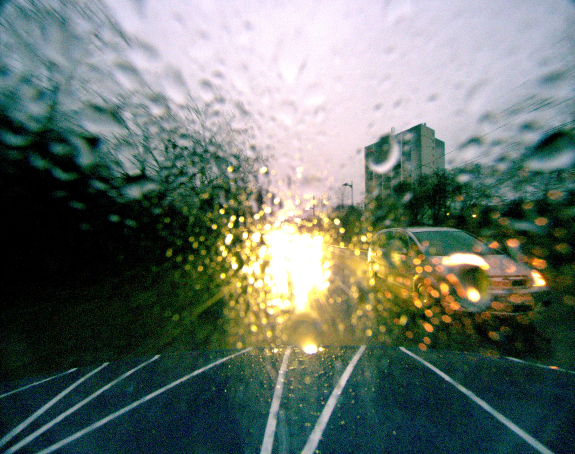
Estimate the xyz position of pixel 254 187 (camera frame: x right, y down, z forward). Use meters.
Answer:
(-3.49, -4.23, 23.71)

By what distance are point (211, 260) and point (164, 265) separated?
346 cm

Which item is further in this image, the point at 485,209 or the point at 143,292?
the point at 485,209

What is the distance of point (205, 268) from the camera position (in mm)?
10054

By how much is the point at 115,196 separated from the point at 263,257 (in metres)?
8.26

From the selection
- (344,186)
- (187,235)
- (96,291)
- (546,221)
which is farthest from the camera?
(546,221)

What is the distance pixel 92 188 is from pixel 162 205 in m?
5.00

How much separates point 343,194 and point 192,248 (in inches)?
703

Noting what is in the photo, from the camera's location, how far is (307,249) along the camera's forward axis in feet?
94.0

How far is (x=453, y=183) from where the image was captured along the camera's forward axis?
3737 cm

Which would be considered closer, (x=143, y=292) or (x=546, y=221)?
(x=143, y=292)

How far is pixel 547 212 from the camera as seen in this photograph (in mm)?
28627

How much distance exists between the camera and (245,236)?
108 feet

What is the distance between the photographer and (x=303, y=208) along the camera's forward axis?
5524cm

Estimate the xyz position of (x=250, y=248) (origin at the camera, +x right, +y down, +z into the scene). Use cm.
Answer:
(-374, 213, 2192)

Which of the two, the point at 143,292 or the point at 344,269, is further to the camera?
the point at 344,269

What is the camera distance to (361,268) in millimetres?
7441

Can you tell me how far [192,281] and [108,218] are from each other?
149 inches

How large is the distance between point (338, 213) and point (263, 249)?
3760 centimetres

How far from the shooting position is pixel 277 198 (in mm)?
48244

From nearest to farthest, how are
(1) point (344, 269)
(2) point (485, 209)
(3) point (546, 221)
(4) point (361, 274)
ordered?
(4) point (361, 274) < (1) point (344, 269) < (3) point (546, 221) < (2) point (485, 209)

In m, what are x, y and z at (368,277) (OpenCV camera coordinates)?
(2.58, 1.60, 6.92)

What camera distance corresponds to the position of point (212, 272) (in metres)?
9.51
